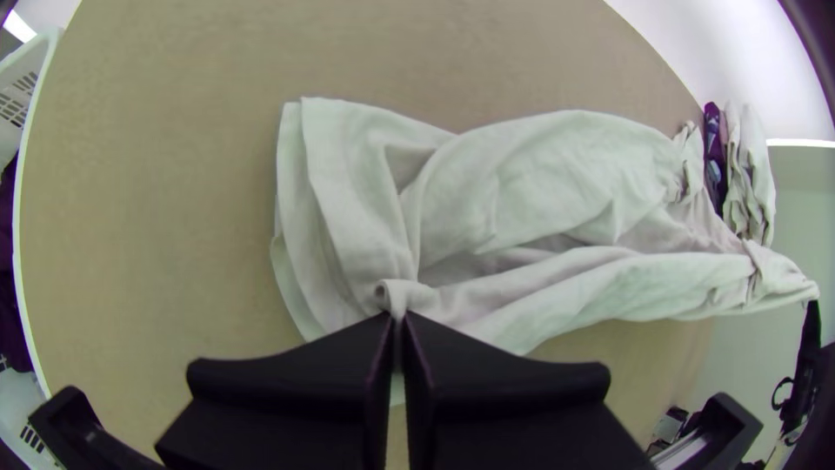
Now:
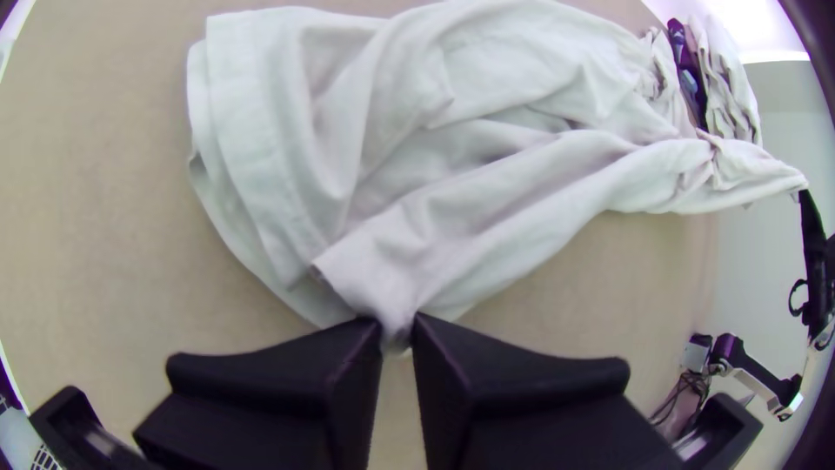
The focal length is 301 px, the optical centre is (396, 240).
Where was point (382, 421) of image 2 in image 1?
[393, 460]
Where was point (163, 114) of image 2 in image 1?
[248, 205]
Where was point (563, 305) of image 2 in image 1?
hidden
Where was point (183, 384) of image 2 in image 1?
on the gripper
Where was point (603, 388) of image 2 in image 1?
on the gripper
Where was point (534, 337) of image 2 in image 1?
hidden
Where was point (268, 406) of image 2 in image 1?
on the gripper
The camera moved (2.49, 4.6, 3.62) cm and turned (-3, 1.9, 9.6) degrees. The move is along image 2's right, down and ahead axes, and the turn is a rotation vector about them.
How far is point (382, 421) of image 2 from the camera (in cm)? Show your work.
Match in image 1: (393, 460)
Lens distortion: too large to triangulate
Depth ≈ 14.4 cm
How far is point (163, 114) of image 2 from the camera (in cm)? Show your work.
Match in image 1: (248, 205)
Lens distortion: too large to triangulate
Depth ≈ 9.7 cm
